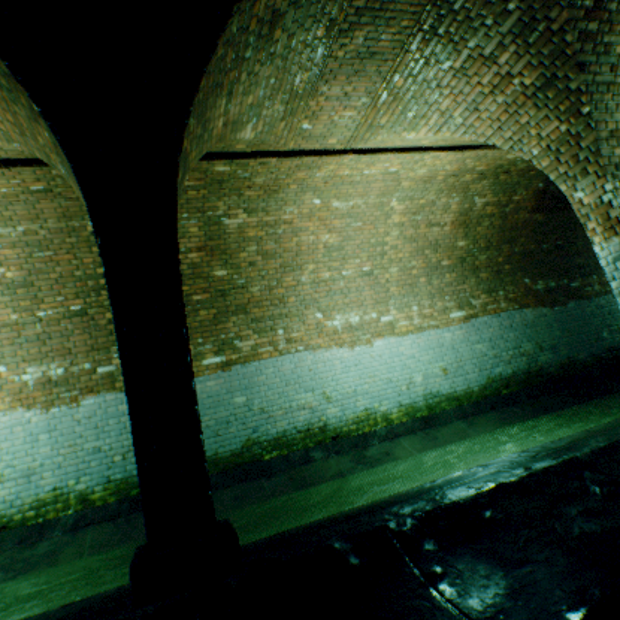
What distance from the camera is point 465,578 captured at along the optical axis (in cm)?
274

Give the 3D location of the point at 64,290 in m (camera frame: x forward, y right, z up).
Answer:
(7.65, -3.72, 0.31)

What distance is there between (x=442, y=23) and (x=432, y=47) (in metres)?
0.32

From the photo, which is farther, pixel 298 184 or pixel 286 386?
pixel 286 386

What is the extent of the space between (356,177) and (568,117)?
340 centimetres

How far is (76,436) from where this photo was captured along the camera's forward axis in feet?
25.0

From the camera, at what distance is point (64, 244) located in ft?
24.0

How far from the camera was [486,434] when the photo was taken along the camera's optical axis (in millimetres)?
8401

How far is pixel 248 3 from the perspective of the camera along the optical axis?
3.53 metres

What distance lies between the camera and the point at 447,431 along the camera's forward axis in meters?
8.72

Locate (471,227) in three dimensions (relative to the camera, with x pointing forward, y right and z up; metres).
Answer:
(9.72, 3.40, 1.72)

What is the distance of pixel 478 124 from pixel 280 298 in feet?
14.8

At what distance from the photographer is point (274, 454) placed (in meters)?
8.25

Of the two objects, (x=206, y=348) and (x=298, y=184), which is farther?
(x=206, y=348)

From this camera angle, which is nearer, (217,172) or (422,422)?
(217,172)

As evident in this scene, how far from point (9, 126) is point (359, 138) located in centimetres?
415

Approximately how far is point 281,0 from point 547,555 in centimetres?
445

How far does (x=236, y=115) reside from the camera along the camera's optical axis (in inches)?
195

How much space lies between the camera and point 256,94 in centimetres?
492

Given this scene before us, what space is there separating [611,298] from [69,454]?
11.7 meters

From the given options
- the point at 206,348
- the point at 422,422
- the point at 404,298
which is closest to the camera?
the point at 206,348

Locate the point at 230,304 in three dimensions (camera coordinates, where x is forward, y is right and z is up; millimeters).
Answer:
(8517, -1356, 113)

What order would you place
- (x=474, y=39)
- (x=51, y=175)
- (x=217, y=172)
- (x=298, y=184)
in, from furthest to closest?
(x=298, y=184) → (x=217, y=172) → (x=51, y=175) → (x=474, y=39)
